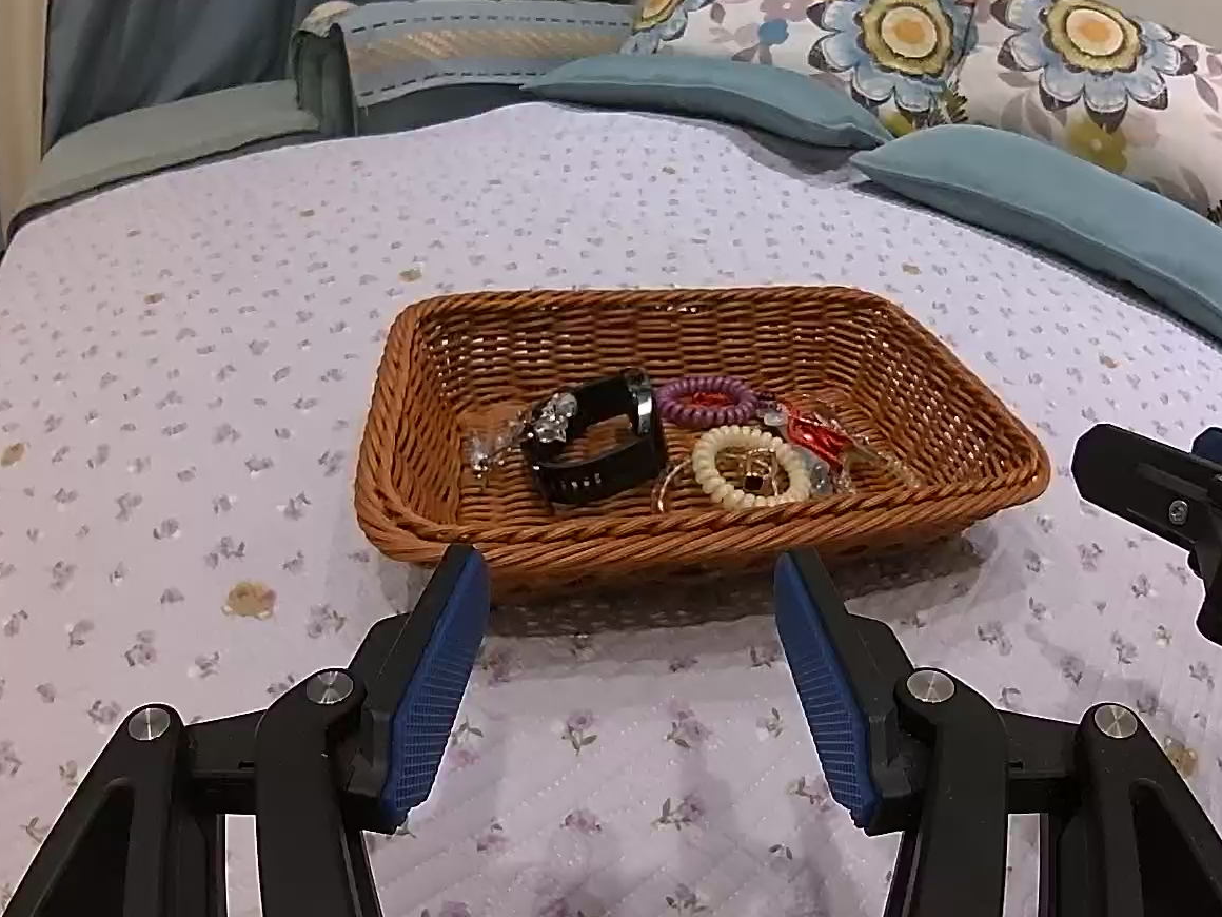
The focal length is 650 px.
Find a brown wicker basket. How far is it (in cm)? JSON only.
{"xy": [466, 361], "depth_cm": 34.7}
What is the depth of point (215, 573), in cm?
22.6
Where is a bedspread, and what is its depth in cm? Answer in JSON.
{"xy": [629, 851], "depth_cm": 16.2}
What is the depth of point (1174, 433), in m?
0.412
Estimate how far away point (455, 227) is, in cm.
59.1
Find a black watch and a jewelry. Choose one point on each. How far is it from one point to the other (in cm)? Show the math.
Black watch: pixel (571, 413), depth ≈ 29.3 cm
Jewelry: pixel (746, 447), depth ≈ 30.2 cm
Difference in the image plane ≈ 8.2 cm
Depth difference = 30.2 - 29.3 = 0.9 cm
Distance = √(difference in the image plane² + depth difference²) = √(8.2² + 0.9²) = 8.2 cm
